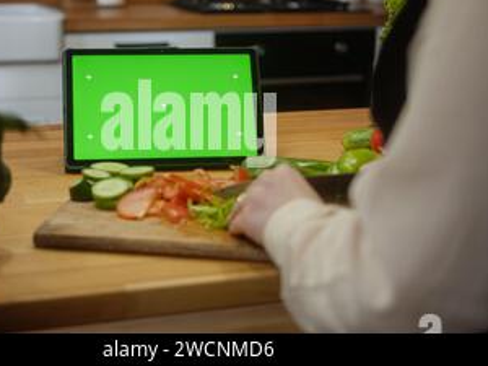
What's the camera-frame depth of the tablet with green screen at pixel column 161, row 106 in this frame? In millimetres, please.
1696 millimetres.
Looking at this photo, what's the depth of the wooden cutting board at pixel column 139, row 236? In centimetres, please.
143.0 centimetres.
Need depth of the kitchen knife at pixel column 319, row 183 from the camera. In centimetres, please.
150.4 centimetres.
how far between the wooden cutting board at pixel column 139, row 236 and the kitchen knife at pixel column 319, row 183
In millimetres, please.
222 millimetres.
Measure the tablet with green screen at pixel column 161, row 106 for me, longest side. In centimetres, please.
25.4 centimetres.
